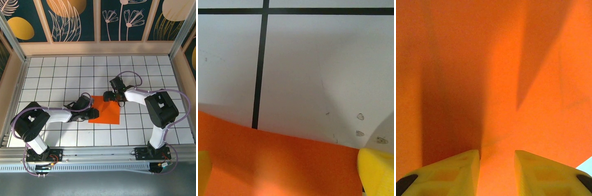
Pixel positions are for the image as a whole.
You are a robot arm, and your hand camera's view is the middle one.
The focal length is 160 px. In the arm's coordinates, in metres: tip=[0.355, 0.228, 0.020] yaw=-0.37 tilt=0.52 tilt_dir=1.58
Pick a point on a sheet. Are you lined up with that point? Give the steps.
Sheet: pixel (230, 138)
Going straight down, the gripper lands at: (286, 153)
Gap right in the image ≈ -0.039 m
Gap up in the image ≈ 0.009 m
Image right, in the arm's axes = (cos(yaw), sin(yaw)) = (cos(-0.37), sin(-0.37)) = (0.932, -0.362)
Image up, in the arm's axes = (-sin(yaw), cos(yaw)) = (0.362, 0.932)
Move = gap right × image right + gap up × image up = -0.039 × (0.932, -0.362) + 0.009 × (0.362, 0.932) = (-0.033, 0.023) m
Target = tip + move = (0.355, 0.228) + (-0.033, 0.023) = (0.322, 0.251) m
Distance to move = √((-0.033)² + 0.023²) = 0.040 m
Lined up (within 0.02 m)? 0.040 ≥ 0.02, so no
